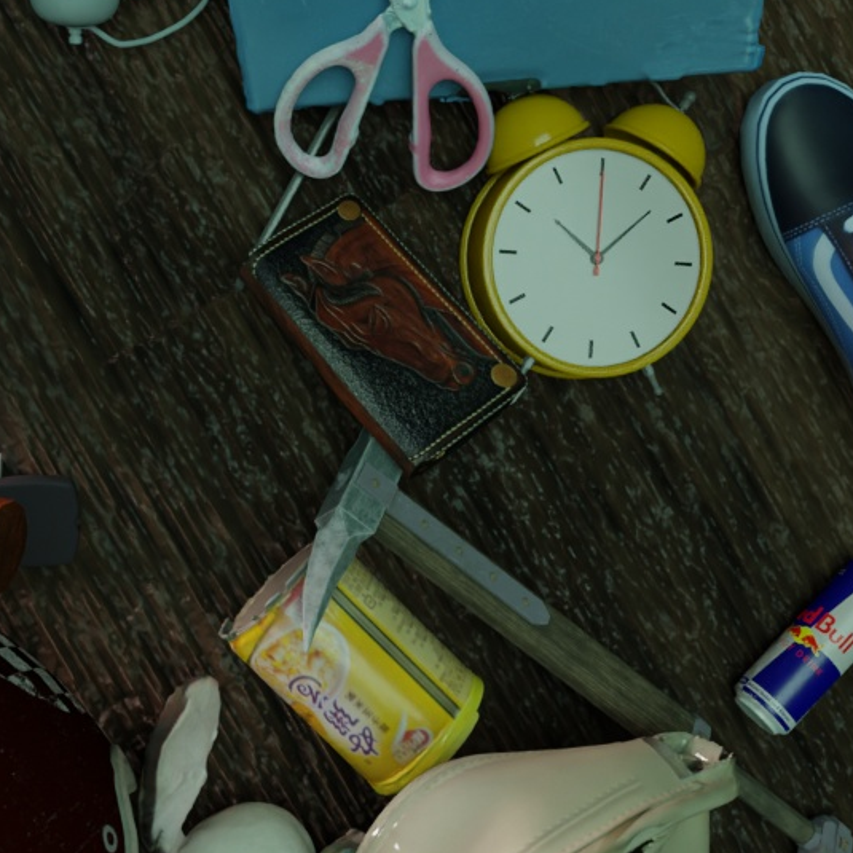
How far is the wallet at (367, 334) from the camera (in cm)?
65.0
